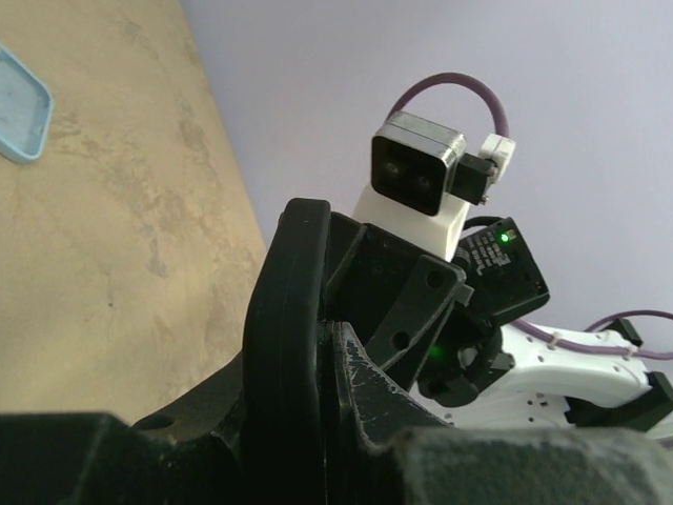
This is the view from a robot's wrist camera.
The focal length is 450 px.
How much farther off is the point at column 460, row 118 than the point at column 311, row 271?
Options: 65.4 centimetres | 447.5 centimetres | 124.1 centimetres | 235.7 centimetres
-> 65.4 centimetres
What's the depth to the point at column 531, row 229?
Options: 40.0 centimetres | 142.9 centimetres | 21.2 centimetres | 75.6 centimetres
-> 75.6 centimetres
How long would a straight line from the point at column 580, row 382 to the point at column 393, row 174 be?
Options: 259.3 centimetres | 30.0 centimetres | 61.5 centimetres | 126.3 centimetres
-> 30.0 centimetres
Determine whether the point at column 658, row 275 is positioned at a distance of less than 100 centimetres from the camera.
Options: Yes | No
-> Yes
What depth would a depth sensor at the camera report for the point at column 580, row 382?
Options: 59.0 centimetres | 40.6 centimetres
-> 40.6 centimetres
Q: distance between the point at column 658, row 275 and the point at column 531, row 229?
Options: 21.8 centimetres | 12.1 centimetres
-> 21.8 centimetres
